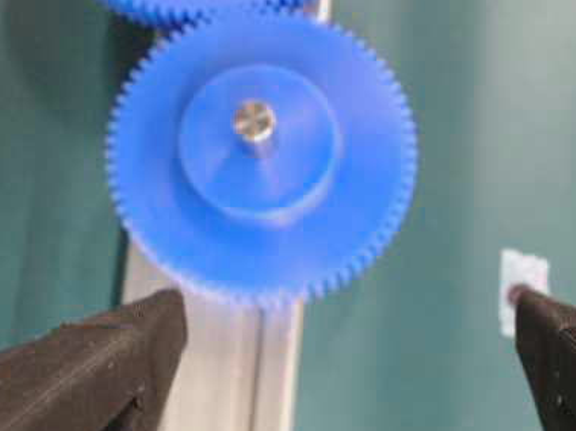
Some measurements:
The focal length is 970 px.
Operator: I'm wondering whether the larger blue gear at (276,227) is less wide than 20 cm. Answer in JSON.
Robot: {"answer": true}
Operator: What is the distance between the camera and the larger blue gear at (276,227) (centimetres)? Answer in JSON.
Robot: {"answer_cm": 30.2}
